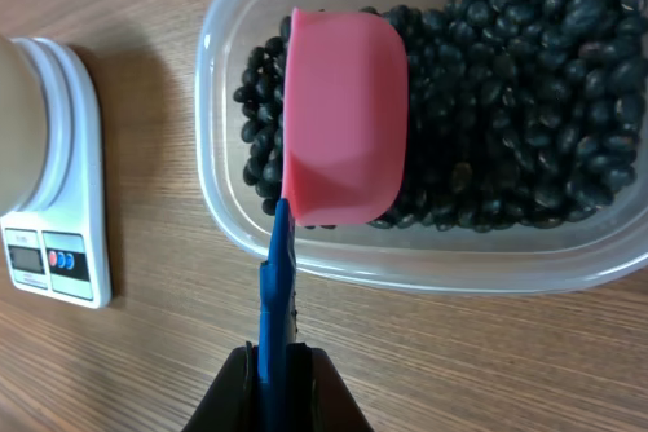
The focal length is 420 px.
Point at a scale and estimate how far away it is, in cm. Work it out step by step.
Position in the image: (54, 228)
Opposite edges: (41, 39), (58, 299)
Size in the image = sqrt((58 - 41)**2 + (299 - 39)**2) = 261 px
Real size ~ 21.5 cm
Depth = focal length * real size / size in the image = 420 * 21.5 / 261 = 34.6 cm
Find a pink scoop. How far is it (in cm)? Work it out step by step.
Position in the image: (347, 97)
Opposite edges: (285, 116), (406, 122)
Size in the image = sqrt((406 - 285)**2 + (122 - 116)**2) = 121 px
Real size ~ 3.8 cm
Depth = focal length * real size / size in the image = 420 * 3.8 / 121 = 13.2 cm
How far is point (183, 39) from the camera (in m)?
0.279
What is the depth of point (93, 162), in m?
0.320
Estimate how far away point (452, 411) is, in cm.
19.5
